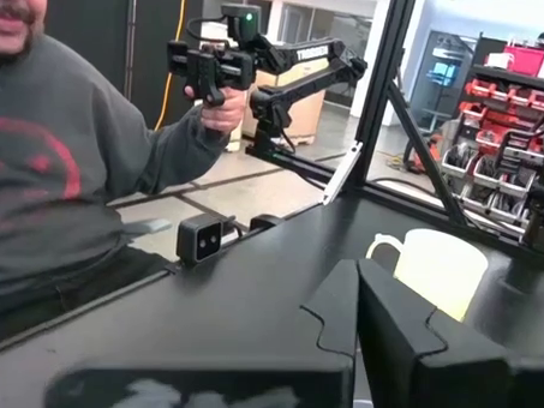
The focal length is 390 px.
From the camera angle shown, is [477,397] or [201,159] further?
[201,159]

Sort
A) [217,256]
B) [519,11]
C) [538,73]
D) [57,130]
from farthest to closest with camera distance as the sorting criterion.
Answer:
[519,11]
[538,73]
[57,130]
[217,256]

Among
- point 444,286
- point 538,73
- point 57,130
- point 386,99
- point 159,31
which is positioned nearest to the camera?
point 444,286

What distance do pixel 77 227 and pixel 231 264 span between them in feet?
1.186

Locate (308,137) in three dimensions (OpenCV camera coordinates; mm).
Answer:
(352, -634, 3713)

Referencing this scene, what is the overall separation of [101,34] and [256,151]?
157.8 cm

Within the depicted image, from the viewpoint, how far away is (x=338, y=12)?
4.247 m

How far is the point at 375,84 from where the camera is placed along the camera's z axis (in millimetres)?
703

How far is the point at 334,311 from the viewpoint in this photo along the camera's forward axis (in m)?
0.072

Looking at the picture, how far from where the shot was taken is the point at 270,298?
15.60 inches

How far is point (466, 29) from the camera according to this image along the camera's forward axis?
3.895 meters

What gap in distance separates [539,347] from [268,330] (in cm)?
30.2

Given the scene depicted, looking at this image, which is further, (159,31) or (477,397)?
(159,31)

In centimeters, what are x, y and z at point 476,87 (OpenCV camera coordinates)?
(109.5, -63.0, 197.9)

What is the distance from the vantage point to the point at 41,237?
631 millimetres

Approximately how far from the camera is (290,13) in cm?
441.8

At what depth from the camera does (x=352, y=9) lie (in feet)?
13.719

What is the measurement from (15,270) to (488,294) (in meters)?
0.664

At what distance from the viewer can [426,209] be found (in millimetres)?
710

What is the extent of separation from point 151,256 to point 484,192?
74.59 inches

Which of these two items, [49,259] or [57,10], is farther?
[57,10]

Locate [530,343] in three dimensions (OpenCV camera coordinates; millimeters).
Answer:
(283, 154, 394)

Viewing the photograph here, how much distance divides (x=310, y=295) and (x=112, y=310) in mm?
187
